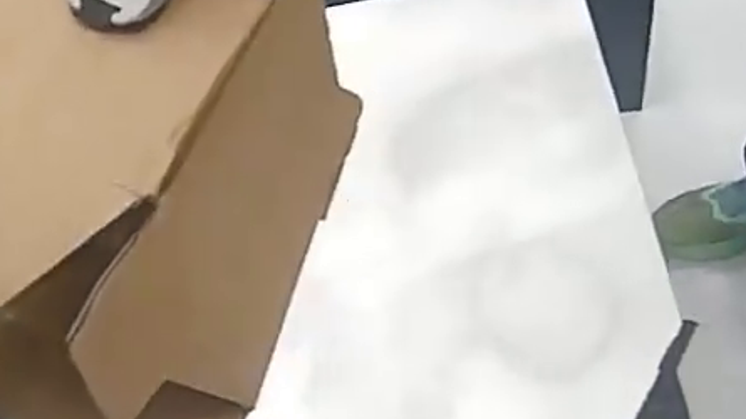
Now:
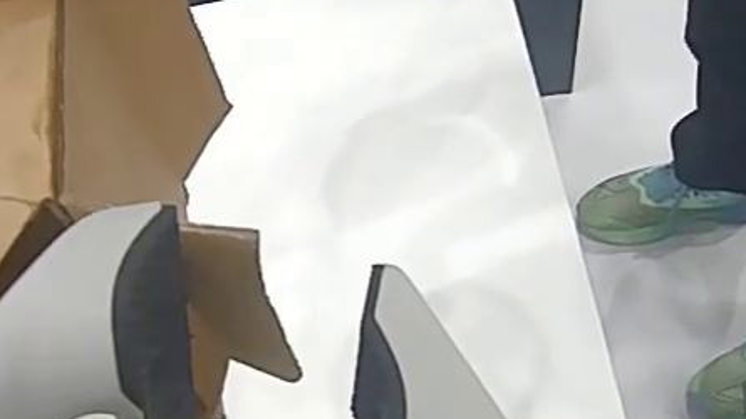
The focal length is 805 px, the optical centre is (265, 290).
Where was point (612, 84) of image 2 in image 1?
[682, 101]
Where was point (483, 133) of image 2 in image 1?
[559, 132]
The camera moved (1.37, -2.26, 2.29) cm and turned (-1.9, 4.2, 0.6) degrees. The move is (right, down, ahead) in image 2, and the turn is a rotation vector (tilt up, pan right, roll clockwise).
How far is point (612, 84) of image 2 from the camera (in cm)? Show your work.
Same point in image 1: (682, 101)
Lens distortion: small
Without the rotation = (682, 101) rotated by (1.9, -4.2, -0.6) degrees = (611, 76)
Disparity in y = 76 - 84 = -8 px, too small to triangulate
Depth ≈ 136.8 cm
